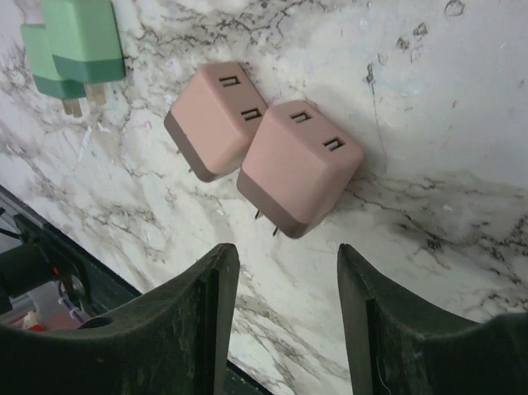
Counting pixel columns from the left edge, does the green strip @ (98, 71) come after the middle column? no
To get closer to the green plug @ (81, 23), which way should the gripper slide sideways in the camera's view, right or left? left
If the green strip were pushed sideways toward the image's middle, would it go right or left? right
